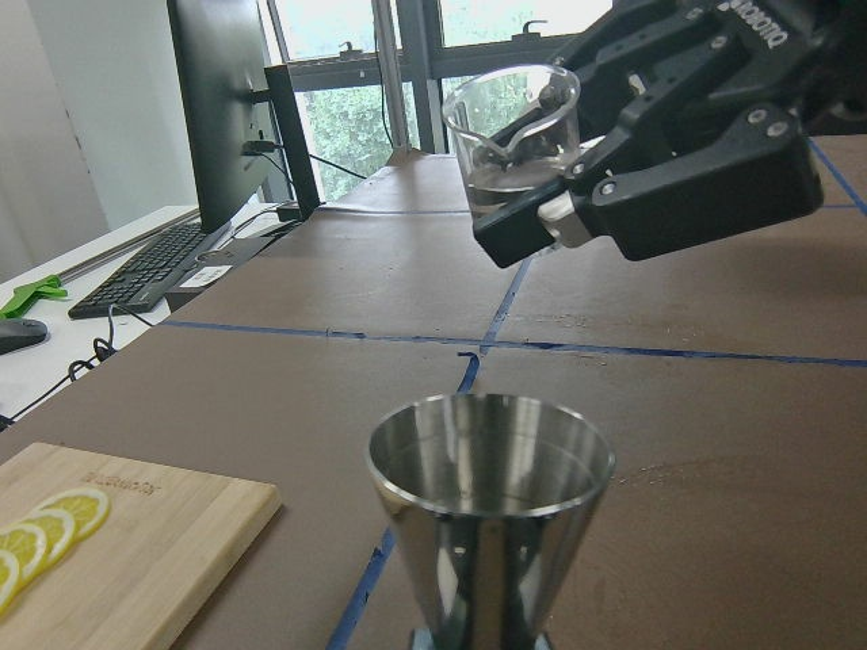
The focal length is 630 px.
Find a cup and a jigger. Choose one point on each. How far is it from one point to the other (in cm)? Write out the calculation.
Cup: at (510, 118), depth: about 23.1 cm
Jigger: at (465, 515), depth: about 15.4 cm
Gap in the image plane: about 12.4 cm
Depth gap = 23.1 - 15.4 = 7.7 cm
Distance = sqrt(gap in the image plane^2 + depth gap^2) = sqrt(12.4^2 + 7.7^2) = 14.6 cm
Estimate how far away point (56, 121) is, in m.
2.03
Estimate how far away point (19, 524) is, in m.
0.41
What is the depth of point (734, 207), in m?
0.19
